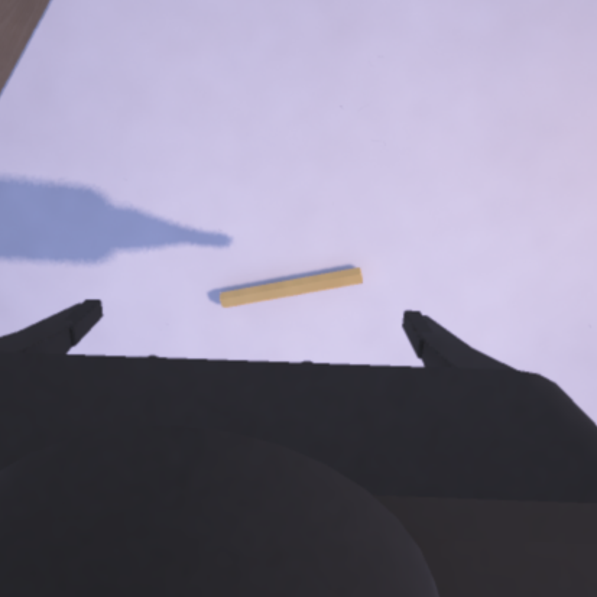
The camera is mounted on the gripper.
Q1. What's the depth to the spot at (187, 159) (cm)?
A1. 21.3 centimetres

Q2. the camera and the spot at (140, 278) more than 40 centimetres apart? Answer yes or no.
A2. no

Q3. Based on this photo, what's the distance between the spot at (414, 239) and the spot at (401, 195) (cm)?
A3. 2.3 centimetres

Q4. Guess how far the spot at (28, 315) is from the lens. [cm]
A4. 24.8 centimetres

Q5. From this vantage point, how far off is the spot at (328, 227) (cm)?
A5. 22.4 centimetres

Q6. Camera distance of the spot at (164, 178) (cm)?
A6. 21.7 centimetres

